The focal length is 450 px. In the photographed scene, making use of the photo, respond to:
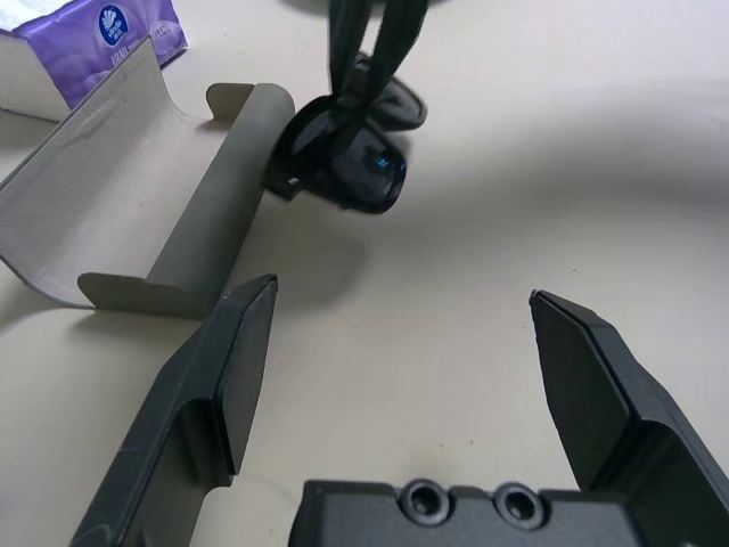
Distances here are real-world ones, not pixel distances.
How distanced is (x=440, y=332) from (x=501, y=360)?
0.03 m

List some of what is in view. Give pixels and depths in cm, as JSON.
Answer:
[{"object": "sunglasses", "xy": [347, 161], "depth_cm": 18.8}]

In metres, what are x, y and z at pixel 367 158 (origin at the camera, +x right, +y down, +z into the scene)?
(0.002, -0.050, 0.191)

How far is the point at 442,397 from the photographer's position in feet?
0.58

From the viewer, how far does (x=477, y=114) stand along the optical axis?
0.29 m

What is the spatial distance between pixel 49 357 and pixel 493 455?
19.2 cm

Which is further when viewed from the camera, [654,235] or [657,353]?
[654,235]

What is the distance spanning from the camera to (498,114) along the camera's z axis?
294 mm

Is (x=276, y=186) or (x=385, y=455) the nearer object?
(x=385, y=455)

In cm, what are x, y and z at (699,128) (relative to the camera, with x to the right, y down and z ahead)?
(20.7, -9.1, 27.2)

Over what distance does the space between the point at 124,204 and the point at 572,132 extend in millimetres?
270

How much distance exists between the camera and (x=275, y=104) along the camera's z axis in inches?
10.56

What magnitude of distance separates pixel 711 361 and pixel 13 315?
0.31 m

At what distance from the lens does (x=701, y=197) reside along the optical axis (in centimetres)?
23.7

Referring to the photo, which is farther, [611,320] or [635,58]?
[635,58]

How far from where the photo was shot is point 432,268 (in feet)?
0.71

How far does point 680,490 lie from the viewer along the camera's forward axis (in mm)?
72

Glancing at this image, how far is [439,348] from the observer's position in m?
0.19
